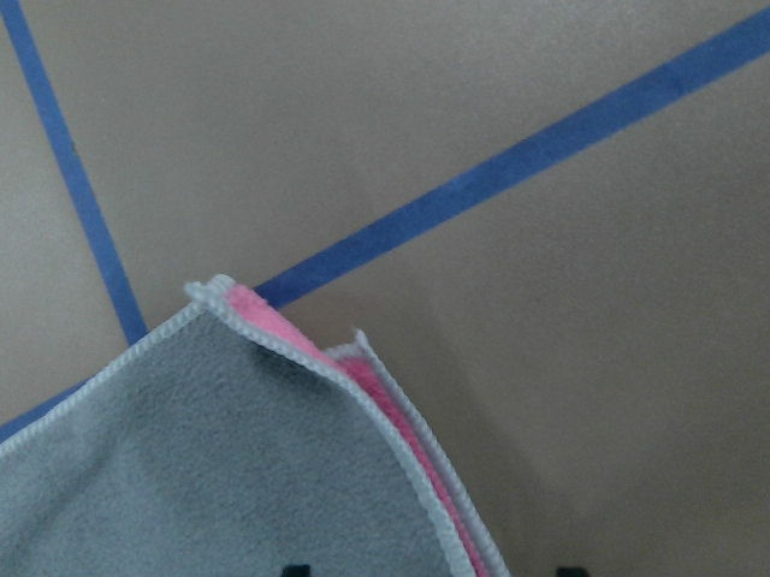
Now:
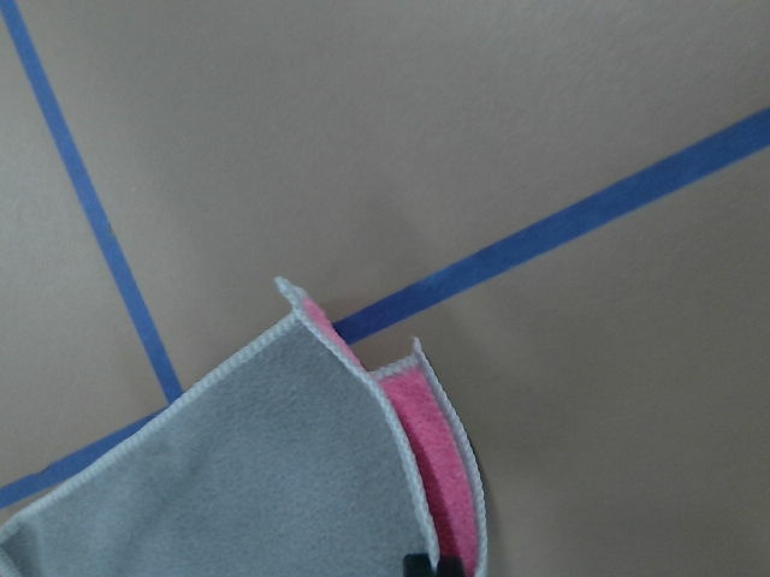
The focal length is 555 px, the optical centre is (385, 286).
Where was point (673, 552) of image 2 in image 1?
out of view
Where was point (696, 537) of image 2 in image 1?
out of view
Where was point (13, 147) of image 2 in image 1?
out of view
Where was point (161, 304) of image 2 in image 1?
[128, 233]
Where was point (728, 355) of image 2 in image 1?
out of view
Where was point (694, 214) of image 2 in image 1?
out of view
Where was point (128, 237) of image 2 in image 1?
[93, 156]
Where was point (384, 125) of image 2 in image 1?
out of view
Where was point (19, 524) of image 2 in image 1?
out of view
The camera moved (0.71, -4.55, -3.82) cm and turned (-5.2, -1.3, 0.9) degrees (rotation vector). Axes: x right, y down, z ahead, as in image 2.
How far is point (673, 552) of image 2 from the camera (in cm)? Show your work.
In image 1: out of view, so can't triangulate
Depth ≈ 18.3 cm
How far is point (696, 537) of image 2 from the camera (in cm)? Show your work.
In image 1: out of view, so can't triangulate
Depth ≈ 18.0 cm
